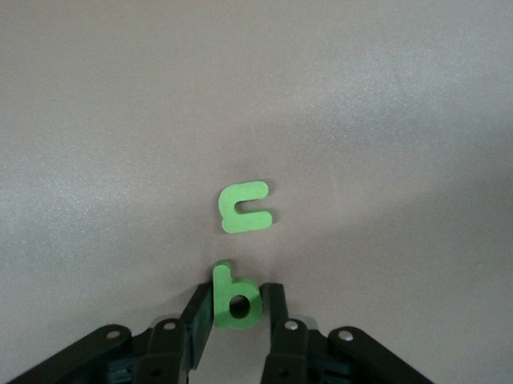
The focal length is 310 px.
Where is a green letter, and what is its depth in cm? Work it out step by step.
Position in the image: (237, 299)
Endpoints: (213, 295), (260, 295)
Size in pixels = 260 - 213 = 47 px
Physical size ≈ 2.2 cm
Depth = focal length × physical size / size in pixels = 310 × 2.2 / 47 = 14.5 cm
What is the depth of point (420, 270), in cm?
16.1
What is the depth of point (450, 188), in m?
0.158
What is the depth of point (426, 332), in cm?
16.4
